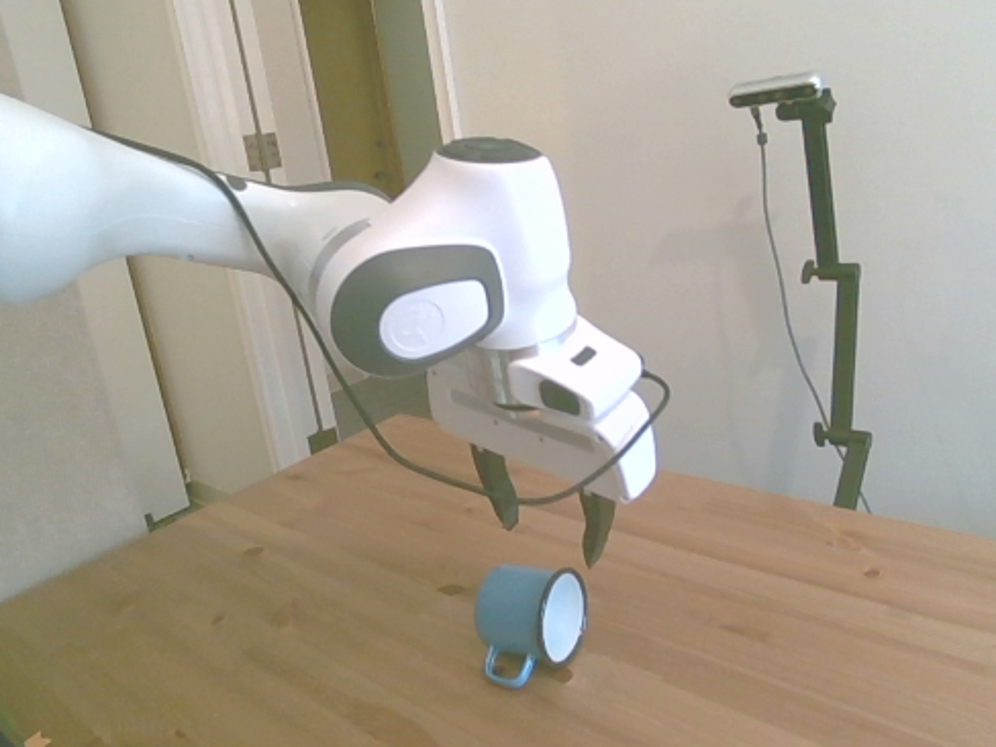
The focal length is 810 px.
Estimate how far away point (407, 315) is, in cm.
48.4
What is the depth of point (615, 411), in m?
0.558
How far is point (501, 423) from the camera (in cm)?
63.3
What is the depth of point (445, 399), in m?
0.665
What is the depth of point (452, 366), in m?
0.639
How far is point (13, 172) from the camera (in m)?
0.367
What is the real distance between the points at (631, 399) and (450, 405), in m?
0.166
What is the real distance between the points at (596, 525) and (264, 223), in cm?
33.4
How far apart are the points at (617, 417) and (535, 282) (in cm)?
11.0
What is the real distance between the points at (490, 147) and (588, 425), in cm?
19.7
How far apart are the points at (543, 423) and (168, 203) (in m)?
0.296
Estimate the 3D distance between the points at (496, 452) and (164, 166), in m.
0.334
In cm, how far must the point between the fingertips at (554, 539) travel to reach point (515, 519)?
4.1
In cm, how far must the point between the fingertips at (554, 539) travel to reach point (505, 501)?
5.3
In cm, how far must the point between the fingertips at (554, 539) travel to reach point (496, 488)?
6.6
